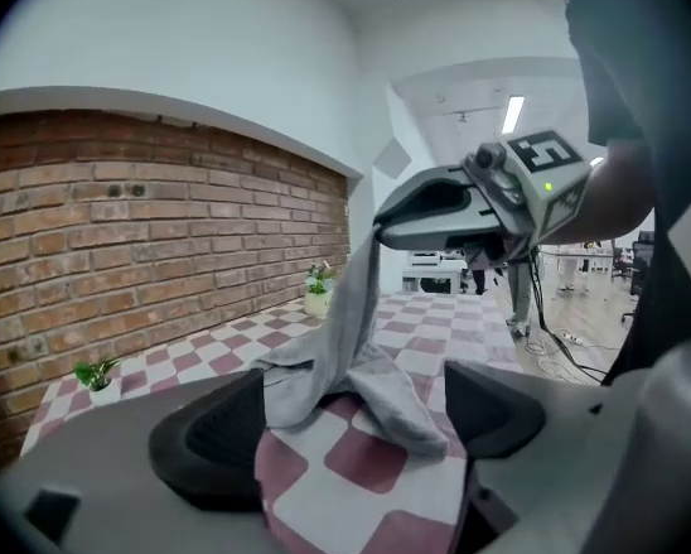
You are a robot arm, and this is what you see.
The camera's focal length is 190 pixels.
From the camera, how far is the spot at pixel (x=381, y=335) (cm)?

47.3cm or so.

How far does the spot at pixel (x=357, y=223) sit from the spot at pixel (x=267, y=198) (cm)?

Approximately 61.4cm.

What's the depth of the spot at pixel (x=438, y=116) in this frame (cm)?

Its depth is about 226.5cm.

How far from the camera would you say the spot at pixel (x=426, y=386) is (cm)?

Close to 27.2cm.

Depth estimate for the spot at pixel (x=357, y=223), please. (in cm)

119.8cm, roughly.

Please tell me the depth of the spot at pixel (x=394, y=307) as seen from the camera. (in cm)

About 66.9cm from the camera.

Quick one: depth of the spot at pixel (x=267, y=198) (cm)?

Approximately 73.5cm.

